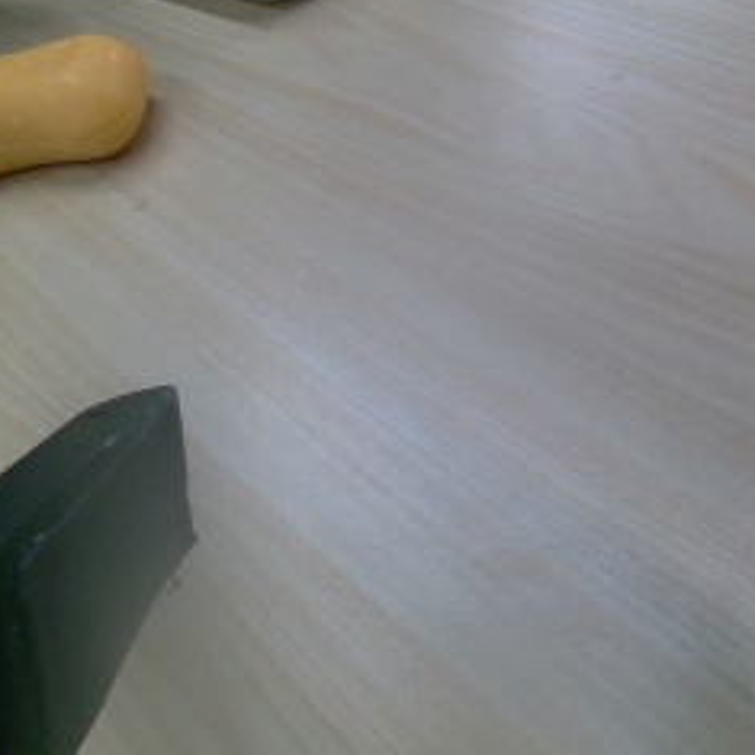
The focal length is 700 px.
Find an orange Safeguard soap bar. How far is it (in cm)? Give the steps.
Location: (43, 104)
Opposite edges: (2, 57), (24, 168)
Size in pixels = sqrt((24 - 2)**2 + (168 - 57)**2) = 113 px
Physical size ~ 3.6 cm
Distance = focal length * physical size / size in pixels = 700 * 3.6 / 113 = 22.3 cm
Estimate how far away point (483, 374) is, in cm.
16.8
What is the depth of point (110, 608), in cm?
7.7
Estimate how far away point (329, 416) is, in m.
0.168
